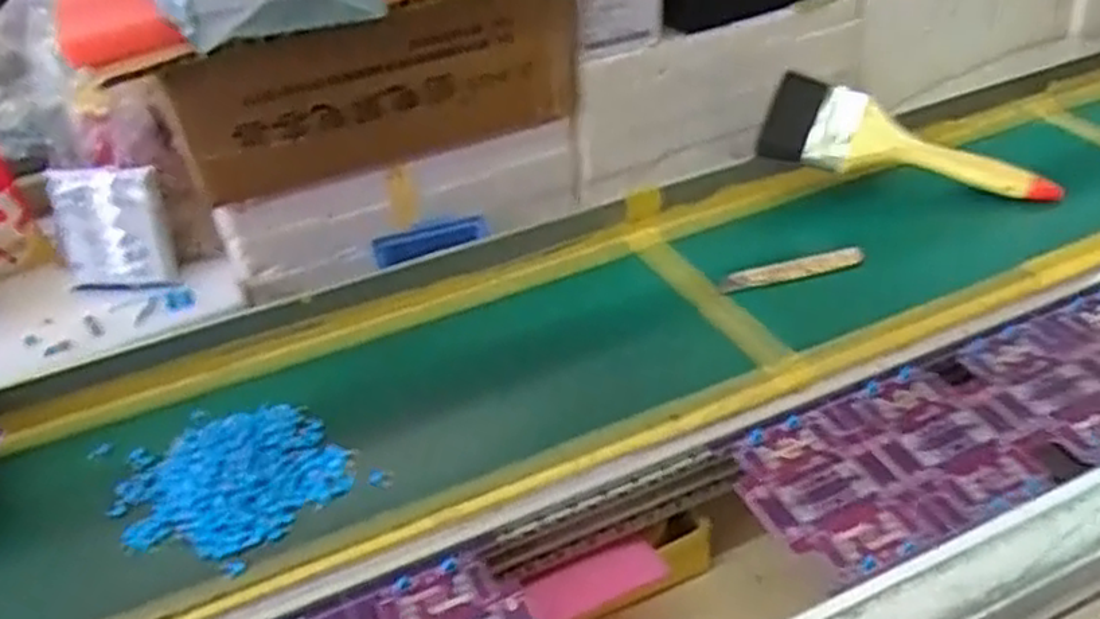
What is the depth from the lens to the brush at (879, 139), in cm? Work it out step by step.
Opposite edges: (760, 127), (1064, 190)
Real size parallel to the image plane ≈ 24.1 cm
Size in pixels = √((1064 - 760)² + (190 - 127)²) = 310 px
Focal length ≈ 920 px
Depth = focal length · real size / size in pixels = 920 · 24.1 / 310 = 71.5 cm
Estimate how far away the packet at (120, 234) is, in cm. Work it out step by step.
Opposite edges: (54, 230), (170, 230)
Real size parallel to the image plane ≈ 8.9 cm
Size in pixels = 170 - 54 = 116 px
Depth = focal length · real size / size in pixels = 920 · 8.9 / 116 = 70.6 cm
